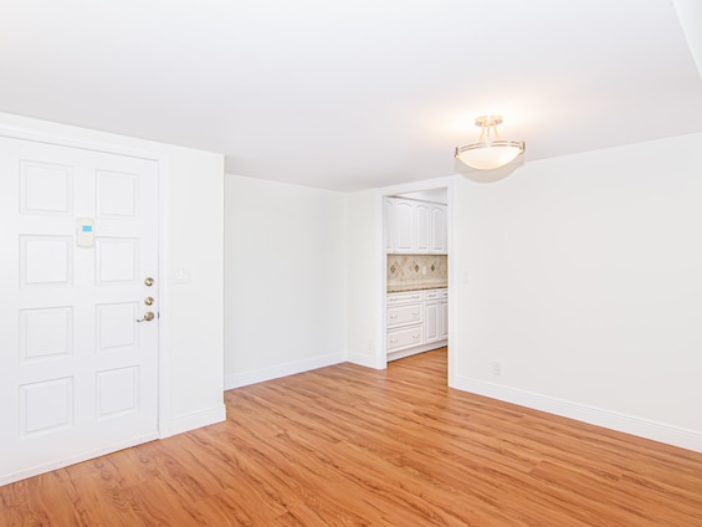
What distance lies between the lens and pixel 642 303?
10.3 feet

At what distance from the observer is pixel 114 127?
2766 millimetres

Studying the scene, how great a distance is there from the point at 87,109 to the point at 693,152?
13.5 feet

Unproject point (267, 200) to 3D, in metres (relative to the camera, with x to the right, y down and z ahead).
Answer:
(-0.96, -0.72, 4.62)

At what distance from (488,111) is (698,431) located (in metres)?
2.73

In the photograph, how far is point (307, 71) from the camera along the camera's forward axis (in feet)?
6.28

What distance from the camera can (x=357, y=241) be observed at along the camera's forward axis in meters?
5.34

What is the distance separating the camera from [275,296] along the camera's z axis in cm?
473

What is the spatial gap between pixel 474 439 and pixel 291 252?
2867 millimetres

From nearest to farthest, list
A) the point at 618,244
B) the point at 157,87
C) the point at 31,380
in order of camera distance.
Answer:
the point at 157,87, the point at 31,380, the point at 618,244

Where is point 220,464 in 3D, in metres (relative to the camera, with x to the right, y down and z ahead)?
(-0.89, 1.38, 2.75)

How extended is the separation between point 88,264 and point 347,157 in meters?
2.16

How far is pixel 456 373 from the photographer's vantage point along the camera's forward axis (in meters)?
4.33

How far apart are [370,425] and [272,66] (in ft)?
9.12

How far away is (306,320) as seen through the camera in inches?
199

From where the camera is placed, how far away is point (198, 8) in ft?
4.76

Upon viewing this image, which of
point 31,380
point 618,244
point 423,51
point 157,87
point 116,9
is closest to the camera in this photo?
point 116,9

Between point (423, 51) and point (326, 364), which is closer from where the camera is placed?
point (423, 51)

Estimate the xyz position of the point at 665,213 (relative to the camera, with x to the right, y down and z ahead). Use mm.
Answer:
(2363, -378, 3029)

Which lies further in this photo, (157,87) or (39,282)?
(39,282)

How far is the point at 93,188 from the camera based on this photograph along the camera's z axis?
2841mm

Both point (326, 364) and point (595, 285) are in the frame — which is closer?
point (595, 285)

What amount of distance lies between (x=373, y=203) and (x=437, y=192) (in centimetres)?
136
